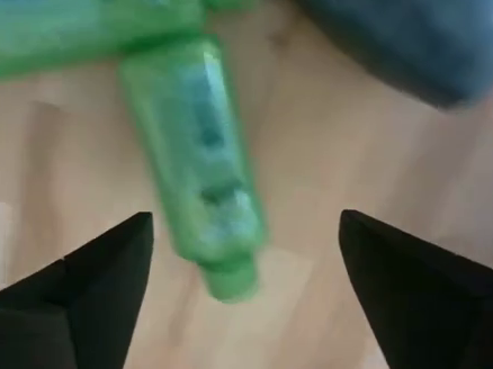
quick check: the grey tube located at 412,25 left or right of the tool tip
right

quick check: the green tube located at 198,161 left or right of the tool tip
left

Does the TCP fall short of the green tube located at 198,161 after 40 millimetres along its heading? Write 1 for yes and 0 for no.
0

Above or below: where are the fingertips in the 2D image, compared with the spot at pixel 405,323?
above

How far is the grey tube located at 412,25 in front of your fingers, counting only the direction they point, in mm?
approx. 13 millimetres

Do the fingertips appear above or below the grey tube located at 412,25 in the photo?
below

